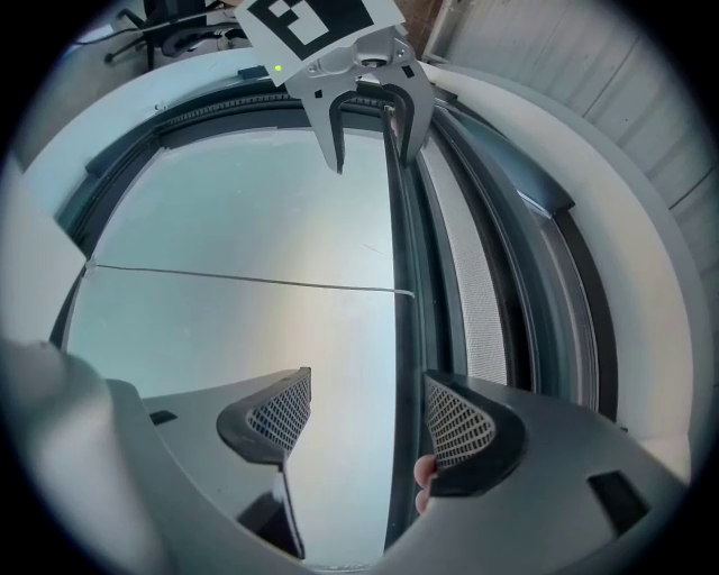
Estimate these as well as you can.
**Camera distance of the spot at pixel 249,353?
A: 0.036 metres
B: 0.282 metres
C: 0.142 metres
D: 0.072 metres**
C: 0.142 metres

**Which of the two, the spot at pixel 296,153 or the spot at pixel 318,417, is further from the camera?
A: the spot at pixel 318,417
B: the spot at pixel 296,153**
B: the spot at pixel 296,153

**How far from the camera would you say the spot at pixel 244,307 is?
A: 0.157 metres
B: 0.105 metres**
A: 0.157 metres

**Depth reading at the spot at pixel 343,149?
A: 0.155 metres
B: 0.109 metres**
A: 0.155 metres

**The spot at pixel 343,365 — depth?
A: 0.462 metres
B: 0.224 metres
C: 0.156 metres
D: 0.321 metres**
C: 0.156 metres

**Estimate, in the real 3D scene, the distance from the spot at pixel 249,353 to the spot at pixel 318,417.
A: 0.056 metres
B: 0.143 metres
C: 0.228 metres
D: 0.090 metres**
D: 0.090 metres

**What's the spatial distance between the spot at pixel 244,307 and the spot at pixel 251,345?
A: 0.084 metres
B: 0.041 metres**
B: 0.041 metres

